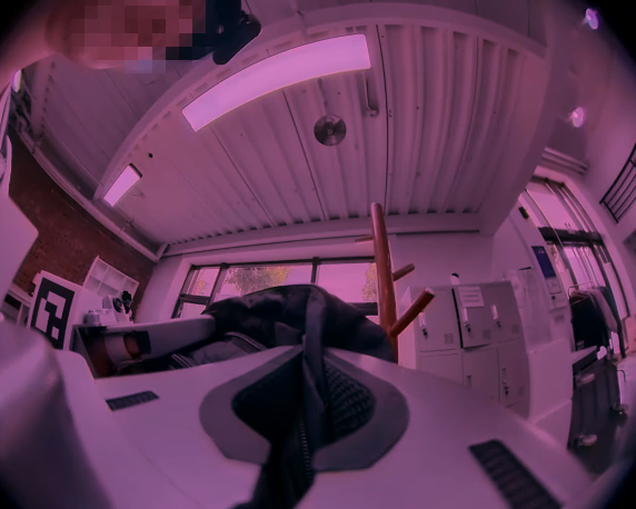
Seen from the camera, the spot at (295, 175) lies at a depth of 1.65 meters.
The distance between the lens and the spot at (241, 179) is 1.71 meters.
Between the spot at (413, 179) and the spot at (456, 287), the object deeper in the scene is the spot at (413, 179).
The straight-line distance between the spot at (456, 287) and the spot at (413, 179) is 1.16 meters.
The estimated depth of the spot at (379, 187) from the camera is 1.70 meters.
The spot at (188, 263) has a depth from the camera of 2.88 meters.
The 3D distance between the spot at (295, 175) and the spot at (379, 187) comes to 0.91 meters.
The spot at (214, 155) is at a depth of 1.45 meters.
